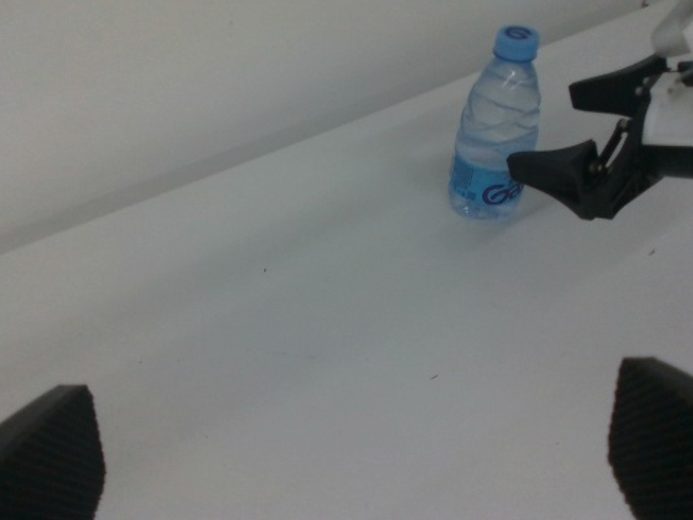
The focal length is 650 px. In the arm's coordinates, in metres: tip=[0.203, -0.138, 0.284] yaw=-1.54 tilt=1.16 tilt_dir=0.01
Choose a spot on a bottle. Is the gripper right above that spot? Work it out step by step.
Bottle: pixel (498, 124)
Where the gripper would land: below the image
Error right in the image ~ 0.141 m
Error up in the image ~ 0.370 m
Image right, in the arm's axes = (cos(yaw), sin(yaw)) = (cos(-1.54), sin(-1.54)) = (0.031, -1.000)
Image up, in the arm's axes = (-sin(yaw), cos(yaw)) = (1.000, 0.031)
Move = error right * image right + error up * image up = 0.141 * (0.031, -1.000) + 0.370 * (1.000, 0.031) = (0.374, -0.130) m
Goal = tip + move = (0.203, -0.138) + (0.374, -0.130) = (0.577, -0.268) m
Distance to move = sqrt(0.374**2 + (-0.130)**2) = 0.396 m
Lined up (within 0.02 m)? 0.396 >= 0.02, so no
